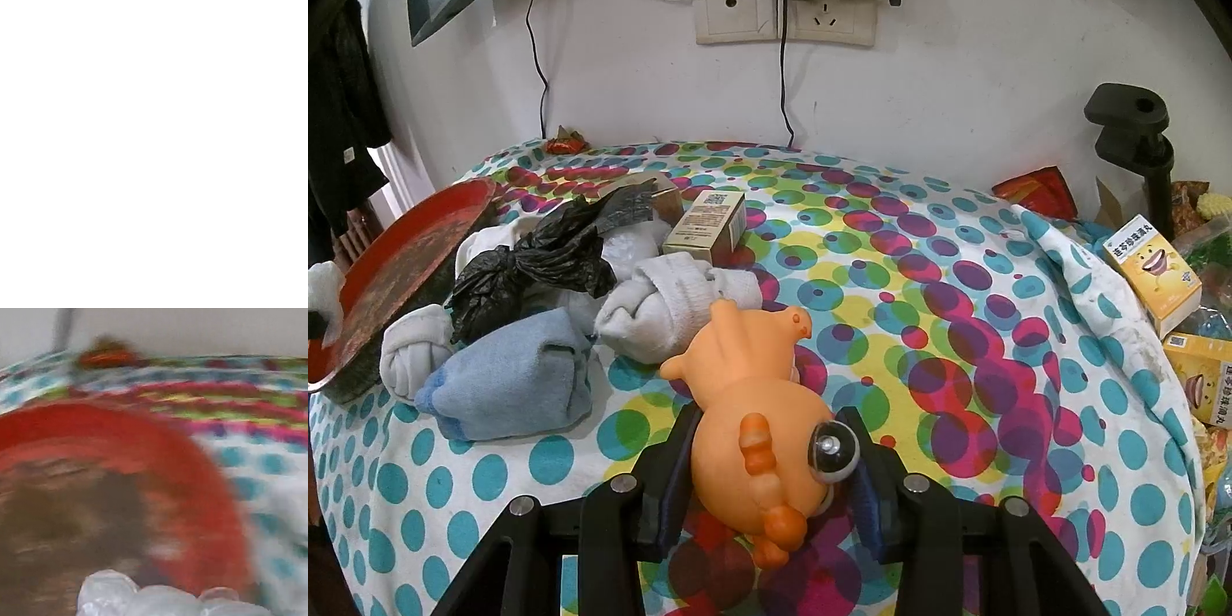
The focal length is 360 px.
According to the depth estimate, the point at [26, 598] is 21.5 centimetres from the camera.
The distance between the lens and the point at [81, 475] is 29.3 centimetres.
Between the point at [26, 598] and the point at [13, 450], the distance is 16.4 centimetres.
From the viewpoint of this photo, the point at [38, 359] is 42.4 centimetres away.
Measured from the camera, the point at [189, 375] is 39.2 centimetres away.
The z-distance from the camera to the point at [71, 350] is 44.0 centimetres.
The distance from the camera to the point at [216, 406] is 34.4 centimetres.
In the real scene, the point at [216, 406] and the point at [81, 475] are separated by 14.7 centimetres, point to point.
